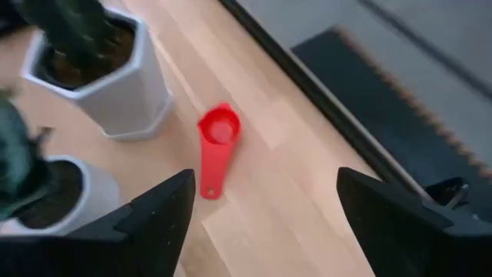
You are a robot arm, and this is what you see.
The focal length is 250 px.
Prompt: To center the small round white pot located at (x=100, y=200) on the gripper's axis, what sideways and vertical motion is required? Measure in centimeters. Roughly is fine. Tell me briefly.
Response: Move 19 centimeters to the left and 12 centimeters down.

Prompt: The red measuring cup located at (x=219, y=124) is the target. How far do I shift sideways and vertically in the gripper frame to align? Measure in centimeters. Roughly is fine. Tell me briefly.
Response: Shift 5 centimeters to the left and 6 centimeters down.

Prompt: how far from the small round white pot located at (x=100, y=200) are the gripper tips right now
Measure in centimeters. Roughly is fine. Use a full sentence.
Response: Measured from the fingertips, the small round white pot located at (x=100, y=200) is 28 centimeters away.

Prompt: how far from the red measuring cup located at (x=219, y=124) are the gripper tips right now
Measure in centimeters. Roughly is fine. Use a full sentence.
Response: Measured from the fingertips, the red measuring cup located at (x=219, y=124) is 27 centimeters away.

